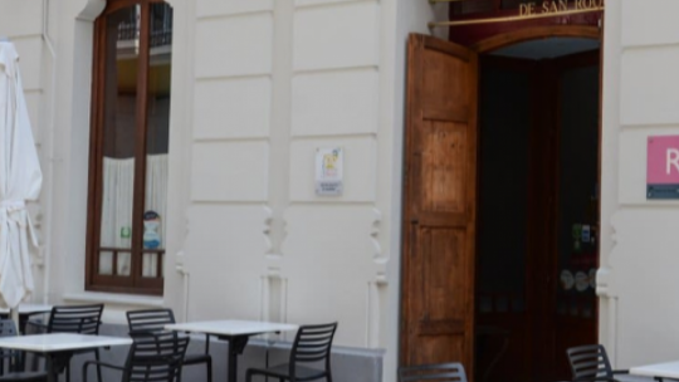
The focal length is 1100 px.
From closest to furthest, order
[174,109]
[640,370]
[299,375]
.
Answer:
1. [640,370]
2. [299,375]
3. [174,109]

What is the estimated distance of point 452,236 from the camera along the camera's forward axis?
9771 millimetres

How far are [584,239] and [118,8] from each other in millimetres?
5474

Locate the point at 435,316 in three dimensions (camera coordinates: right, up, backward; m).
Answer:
(0.84, -1.09, -9.58)

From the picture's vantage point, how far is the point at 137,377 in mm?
7846

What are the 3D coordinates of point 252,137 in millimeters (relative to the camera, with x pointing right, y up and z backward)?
(-805, 495, -10287)

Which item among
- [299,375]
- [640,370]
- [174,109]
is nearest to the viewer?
[640,370]

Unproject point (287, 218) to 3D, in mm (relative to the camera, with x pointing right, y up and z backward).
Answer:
(-468, -244, -9985)

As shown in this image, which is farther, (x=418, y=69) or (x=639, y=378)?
(x=418, y=69)

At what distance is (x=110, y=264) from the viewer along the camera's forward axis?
1189cm

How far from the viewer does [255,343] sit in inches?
395

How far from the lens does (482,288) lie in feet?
36.6

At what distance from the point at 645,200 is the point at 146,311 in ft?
17.5

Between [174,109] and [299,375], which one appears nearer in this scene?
[299,375]

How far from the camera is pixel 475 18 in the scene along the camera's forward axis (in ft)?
32.6

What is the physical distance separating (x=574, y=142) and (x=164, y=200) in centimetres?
426

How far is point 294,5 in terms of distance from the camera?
32.8 ft

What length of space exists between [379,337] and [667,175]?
2.92 meters

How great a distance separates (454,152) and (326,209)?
126 cm

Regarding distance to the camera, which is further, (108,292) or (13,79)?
(108,292)

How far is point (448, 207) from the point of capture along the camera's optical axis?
9.77 metres

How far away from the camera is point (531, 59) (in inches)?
446

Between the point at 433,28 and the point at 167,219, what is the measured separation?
130 inches
